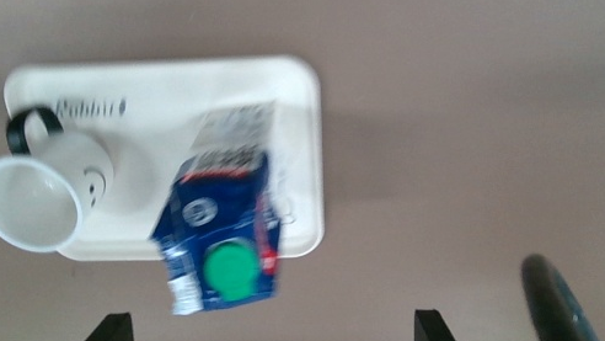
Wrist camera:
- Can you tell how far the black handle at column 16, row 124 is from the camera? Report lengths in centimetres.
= 44.6
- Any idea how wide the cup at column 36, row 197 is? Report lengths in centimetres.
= 8.5
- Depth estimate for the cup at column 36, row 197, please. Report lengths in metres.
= 0.450
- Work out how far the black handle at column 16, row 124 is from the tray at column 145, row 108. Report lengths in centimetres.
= 11.8
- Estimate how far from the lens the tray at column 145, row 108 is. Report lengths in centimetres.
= 47.2
